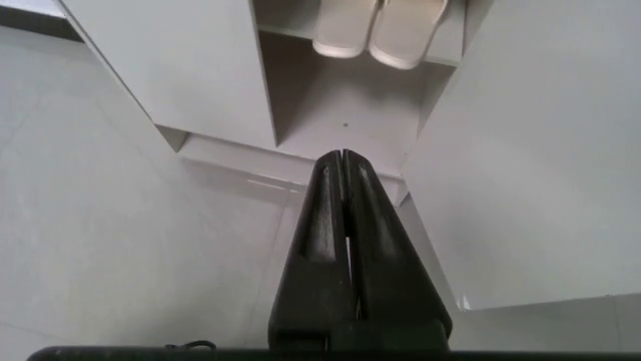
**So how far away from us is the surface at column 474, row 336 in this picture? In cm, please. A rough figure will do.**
approximately 68 cm

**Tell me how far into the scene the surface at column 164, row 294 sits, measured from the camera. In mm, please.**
approximately 758 mm

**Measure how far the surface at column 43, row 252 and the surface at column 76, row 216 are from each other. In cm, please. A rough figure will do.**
approximately 11 cm

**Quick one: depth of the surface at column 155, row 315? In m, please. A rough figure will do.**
approximately 0.74 m

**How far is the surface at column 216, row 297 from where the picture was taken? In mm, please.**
approximately 748 mm

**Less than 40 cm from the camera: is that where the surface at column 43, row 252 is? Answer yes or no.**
no

